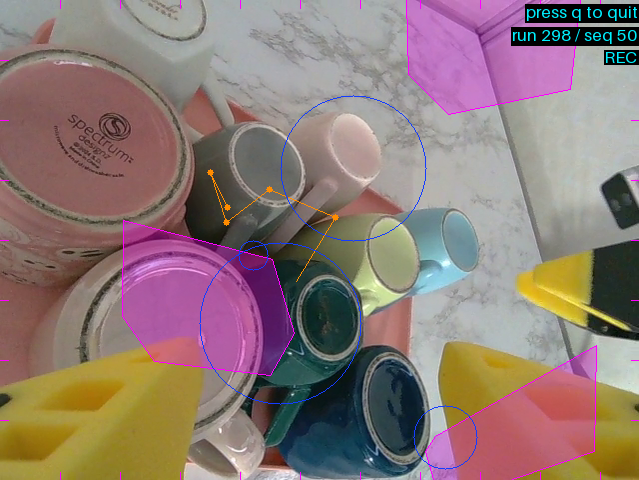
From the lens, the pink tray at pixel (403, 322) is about 0.416 m away.
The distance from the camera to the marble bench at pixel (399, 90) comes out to 0.532 m.
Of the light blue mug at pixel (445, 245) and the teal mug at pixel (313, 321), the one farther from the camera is the light blue mug.
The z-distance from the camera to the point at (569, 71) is 0.721 m.
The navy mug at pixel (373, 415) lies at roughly 0.243 m from the camera.
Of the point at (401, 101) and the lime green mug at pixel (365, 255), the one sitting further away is the point at (401, 101).
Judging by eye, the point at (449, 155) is 0.578 m from the camera.
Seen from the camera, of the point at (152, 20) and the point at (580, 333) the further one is the point at (580, 333).
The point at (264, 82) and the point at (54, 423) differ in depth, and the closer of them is the point at (54, 423).
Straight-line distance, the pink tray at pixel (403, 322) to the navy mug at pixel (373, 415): 0.183 m.
